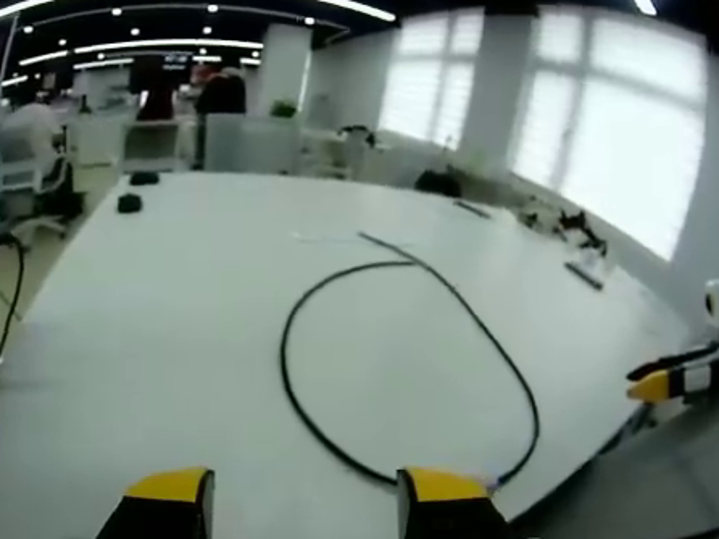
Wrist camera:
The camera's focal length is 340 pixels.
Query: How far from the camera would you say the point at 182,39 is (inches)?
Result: about 168.3 inches
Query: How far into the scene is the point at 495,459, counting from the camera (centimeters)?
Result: about 28.9 centimeters
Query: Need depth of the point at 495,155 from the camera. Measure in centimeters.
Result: about 275.0 centimeters
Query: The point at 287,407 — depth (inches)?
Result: about 11.7 inches
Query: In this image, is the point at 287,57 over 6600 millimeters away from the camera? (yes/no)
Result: no
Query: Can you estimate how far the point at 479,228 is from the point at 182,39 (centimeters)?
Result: about 592.4 centimeters
